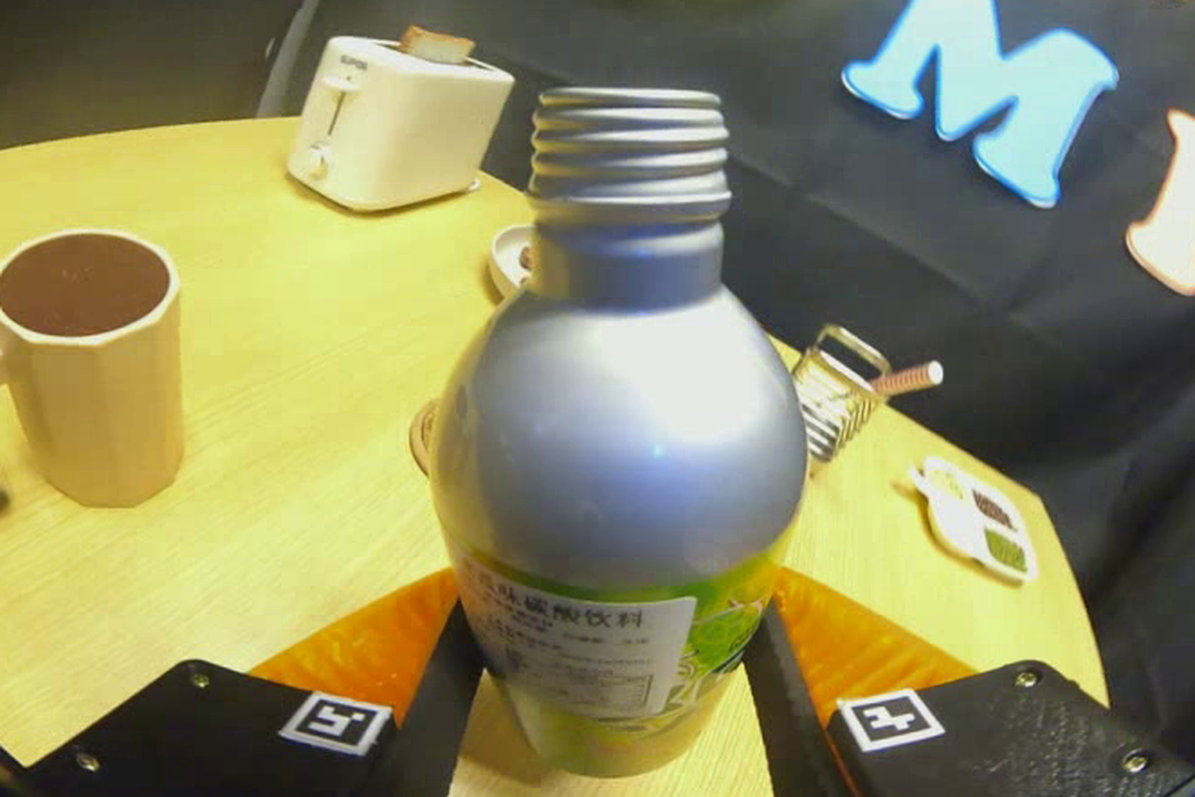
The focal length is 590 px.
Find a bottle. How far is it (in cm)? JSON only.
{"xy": [619, 435], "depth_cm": 7.5}
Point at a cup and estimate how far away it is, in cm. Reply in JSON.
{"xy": [114, 350], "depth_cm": 16.2}
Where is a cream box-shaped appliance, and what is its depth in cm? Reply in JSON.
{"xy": [402, 110], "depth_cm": 48.5}
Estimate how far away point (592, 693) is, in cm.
9.5
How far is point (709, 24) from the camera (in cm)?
70.3
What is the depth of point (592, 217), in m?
0.076
